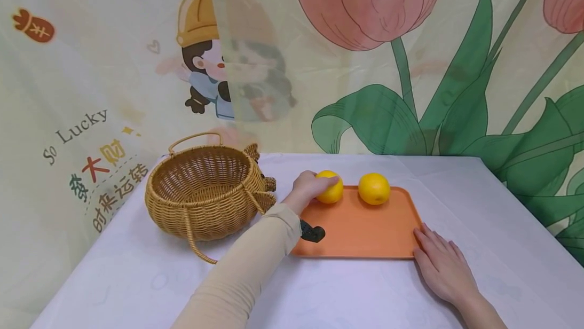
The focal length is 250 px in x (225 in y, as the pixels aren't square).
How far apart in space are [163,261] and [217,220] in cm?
15.7

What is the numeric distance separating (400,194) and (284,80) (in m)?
0.433

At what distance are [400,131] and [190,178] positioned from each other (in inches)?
23.45

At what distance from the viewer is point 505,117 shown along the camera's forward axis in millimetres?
645

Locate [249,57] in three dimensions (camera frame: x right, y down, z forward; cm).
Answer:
(-9.5, -26.4, 56.4)

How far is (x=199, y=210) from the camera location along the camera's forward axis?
1.511ft

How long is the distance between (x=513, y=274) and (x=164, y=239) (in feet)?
2.320

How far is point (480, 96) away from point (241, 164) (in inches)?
26.28

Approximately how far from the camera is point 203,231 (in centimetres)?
48.4

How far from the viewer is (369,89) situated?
0.613 m

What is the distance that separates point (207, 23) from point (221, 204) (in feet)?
1.344

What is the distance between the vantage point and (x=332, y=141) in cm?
73.9

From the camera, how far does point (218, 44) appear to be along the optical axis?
55.6cm

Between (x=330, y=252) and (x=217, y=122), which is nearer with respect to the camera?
(x=330, y=252)

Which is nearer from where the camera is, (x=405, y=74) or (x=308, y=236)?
(x=308, y=236)

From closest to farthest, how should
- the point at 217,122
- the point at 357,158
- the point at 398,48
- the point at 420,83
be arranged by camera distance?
the point at 398,48, the point at 420,83, the point at 217,122, the point at 357,158

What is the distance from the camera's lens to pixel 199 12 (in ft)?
1.677

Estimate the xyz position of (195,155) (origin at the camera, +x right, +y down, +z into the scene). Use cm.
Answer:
(-23.1, -2.5, 62.7)

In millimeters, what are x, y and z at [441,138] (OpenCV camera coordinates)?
(457, -87, 732)

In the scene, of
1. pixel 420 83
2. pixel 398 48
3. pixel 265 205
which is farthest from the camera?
pixel 420 83

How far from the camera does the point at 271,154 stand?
0.786 m

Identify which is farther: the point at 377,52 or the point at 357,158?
the point at 357,158

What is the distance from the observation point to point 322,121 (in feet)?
2.262
